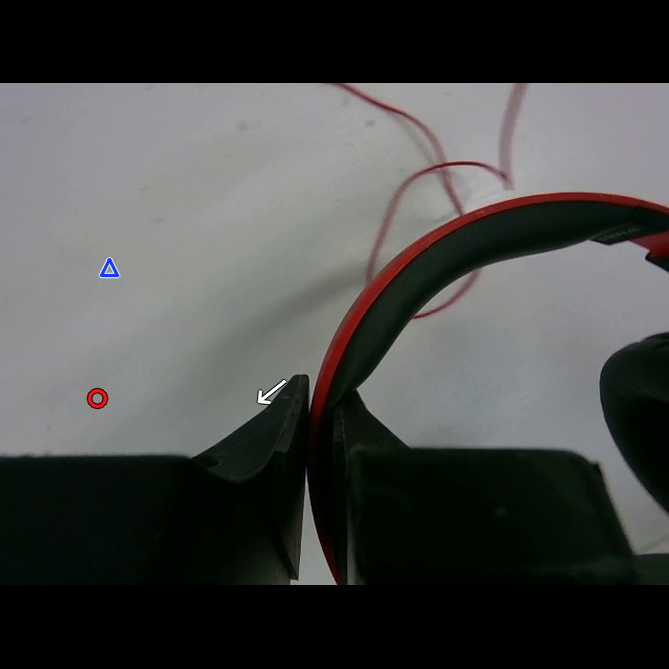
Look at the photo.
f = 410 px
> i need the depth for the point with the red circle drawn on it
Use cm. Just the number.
37.1
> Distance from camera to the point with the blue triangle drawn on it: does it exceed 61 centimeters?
no
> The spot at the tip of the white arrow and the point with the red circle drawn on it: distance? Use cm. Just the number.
14.8
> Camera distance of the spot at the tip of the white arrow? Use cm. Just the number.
37.6
